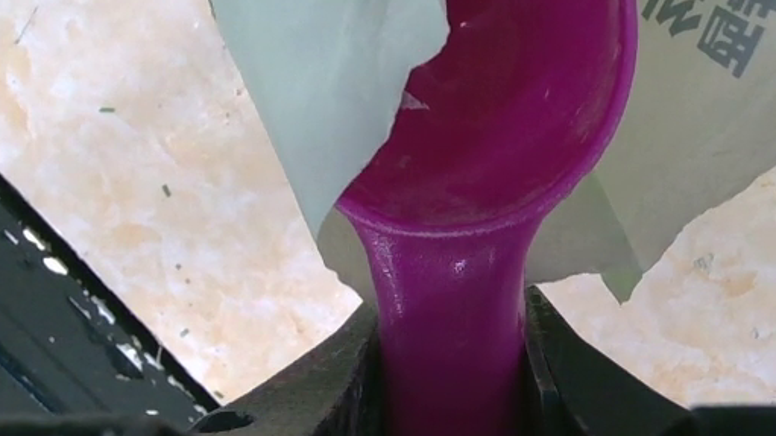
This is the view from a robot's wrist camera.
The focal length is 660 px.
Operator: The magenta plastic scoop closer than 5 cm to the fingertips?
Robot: No
